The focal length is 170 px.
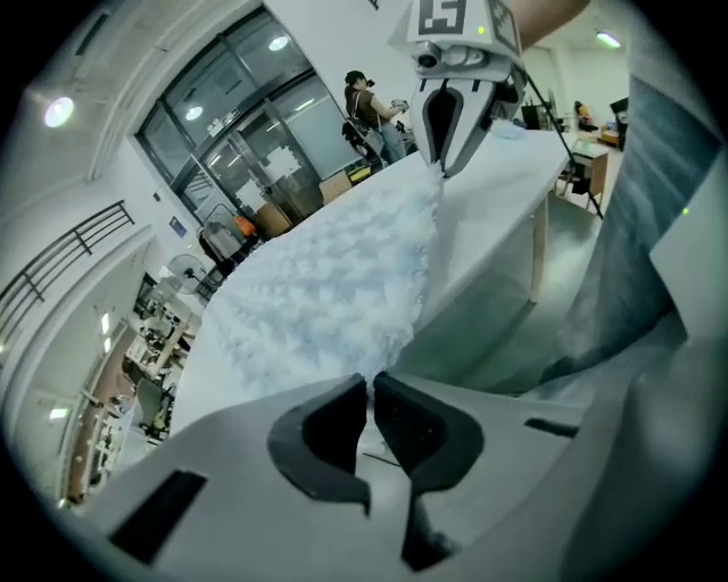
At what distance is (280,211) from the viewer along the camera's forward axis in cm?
305.6

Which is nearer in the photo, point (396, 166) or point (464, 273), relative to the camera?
point (464, 273)

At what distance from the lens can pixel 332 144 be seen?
2477 millimetres

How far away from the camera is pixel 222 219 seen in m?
2.69

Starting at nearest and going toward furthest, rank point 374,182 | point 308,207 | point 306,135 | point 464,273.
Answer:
point 464,273
point 374,182
point 306,135
point 308,207

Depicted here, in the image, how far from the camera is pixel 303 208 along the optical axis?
310.6 cm

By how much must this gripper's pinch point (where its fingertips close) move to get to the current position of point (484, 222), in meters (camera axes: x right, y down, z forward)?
(0.112, -0.121, 0.037)

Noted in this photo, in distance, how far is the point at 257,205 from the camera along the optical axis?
2870 mm

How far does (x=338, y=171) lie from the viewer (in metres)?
2.78

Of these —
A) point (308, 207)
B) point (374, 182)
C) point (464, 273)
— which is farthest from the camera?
point (308, 207)

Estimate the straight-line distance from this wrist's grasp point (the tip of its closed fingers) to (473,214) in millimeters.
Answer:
183

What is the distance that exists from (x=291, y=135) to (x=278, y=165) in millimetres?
581

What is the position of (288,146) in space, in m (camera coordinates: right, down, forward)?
(-1.343, -2.513, 2.349)

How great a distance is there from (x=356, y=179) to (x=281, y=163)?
149.3 cm

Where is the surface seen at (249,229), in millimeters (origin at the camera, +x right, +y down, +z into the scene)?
(-2116, -1104, 2721)

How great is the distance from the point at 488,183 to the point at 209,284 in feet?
15.02

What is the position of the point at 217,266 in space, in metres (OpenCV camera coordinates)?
(-3.041, -0.464, 2.903)

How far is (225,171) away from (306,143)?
1624mm

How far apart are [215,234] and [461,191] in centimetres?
392.1

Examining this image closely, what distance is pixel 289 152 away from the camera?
2429 mm

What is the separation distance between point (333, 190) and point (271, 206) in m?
1.46

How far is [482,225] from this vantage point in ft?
0.48

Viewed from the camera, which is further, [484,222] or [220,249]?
[220,249]

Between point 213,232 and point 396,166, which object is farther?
point 213,232

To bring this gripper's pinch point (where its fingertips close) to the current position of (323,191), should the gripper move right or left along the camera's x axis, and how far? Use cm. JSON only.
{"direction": "left", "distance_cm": 68.3}

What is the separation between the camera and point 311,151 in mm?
2491
